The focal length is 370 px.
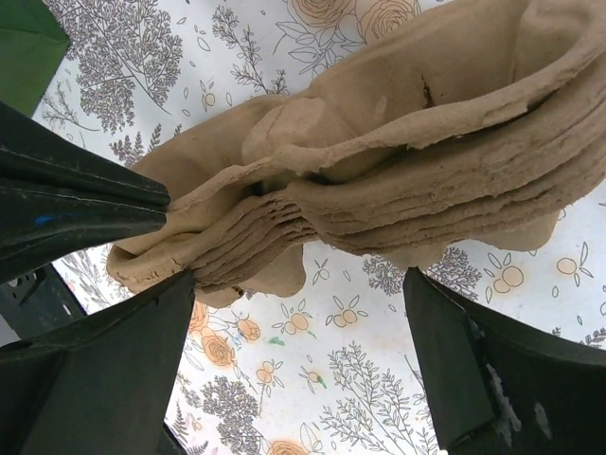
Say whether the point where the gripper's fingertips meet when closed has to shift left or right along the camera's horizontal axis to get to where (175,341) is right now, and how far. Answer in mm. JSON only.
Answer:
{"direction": "left", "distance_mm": 42}

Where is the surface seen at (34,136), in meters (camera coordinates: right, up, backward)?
(-0.060, 0.021, -0.082)

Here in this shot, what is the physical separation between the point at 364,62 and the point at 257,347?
205 mm

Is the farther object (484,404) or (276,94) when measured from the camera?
(276,94)

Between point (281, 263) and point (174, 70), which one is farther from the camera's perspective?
point (174, 70)

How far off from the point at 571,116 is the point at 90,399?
4.87 inches

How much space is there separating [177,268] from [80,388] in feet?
0.236

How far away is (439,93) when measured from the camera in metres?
0.156

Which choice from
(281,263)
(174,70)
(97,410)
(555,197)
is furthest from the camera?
(174,70)

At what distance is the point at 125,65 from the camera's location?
25.4 centimetres

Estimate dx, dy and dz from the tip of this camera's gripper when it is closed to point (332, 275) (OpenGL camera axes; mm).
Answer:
(20, -8, -85)

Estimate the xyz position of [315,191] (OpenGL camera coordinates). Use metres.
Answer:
(0.004, 0.012, -0.116)

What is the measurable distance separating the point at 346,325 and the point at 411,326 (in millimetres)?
100

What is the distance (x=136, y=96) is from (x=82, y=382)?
0.765 ft

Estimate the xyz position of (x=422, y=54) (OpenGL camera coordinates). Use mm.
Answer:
(49, 73, -153)

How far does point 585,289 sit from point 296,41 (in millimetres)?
196

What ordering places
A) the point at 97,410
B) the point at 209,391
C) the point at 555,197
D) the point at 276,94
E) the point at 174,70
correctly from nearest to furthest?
the point at 97,410
the point at 555,197
the point at 276,94
the point at 174,70
the point at 209,391

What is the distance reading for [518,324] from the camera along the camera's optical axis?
0.092 m

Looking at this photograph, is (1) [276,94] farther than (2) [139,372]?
Yes

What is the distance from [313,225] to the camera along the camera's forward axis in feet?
0.424

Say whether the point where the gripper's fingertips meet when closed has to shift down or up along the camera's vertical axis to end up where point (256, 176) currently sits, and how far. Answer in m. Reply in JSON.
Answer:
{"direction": "up", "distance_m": 0.038}

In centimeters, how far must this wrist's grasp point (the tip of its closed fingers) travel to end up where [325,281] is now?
9.0

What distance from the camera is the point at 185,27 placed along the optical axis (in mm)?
228

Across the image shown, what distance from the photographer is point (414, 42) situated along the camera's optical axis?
0.500 feet

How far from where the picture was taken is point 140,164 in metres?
0.196

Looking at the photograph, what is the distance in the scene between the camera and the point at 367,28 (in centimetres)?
18.7

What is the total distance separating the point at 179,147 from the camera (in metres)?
0.200
